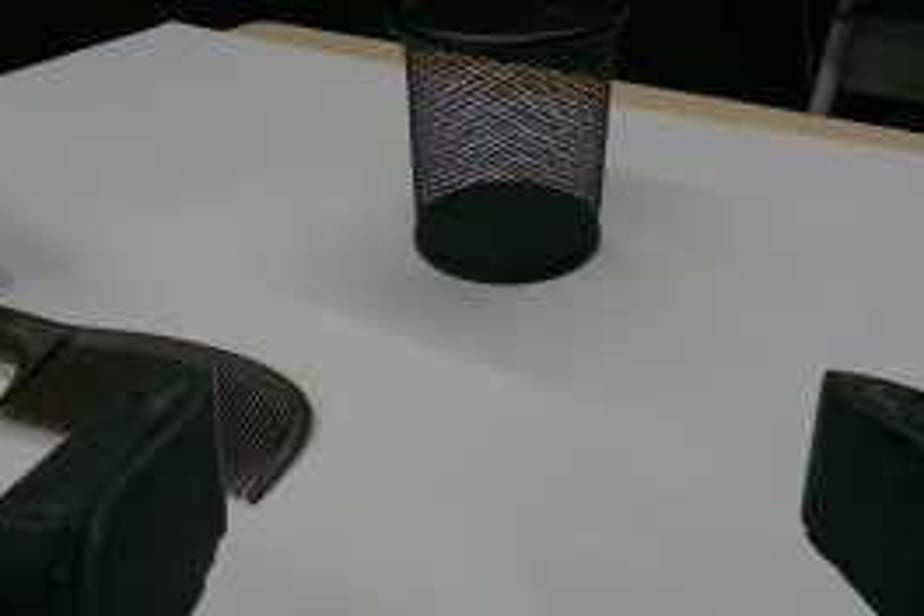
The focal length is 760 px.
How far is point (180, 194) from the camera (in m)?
0.389
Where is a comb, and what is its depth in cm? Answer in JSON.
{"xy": [78, 365], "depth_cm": 26.7}
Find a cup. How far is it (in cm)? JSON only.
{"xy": [512, 54], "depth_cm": 25.3}
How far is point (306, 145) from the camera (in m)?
0.431
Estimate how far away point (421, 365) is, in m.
0.273
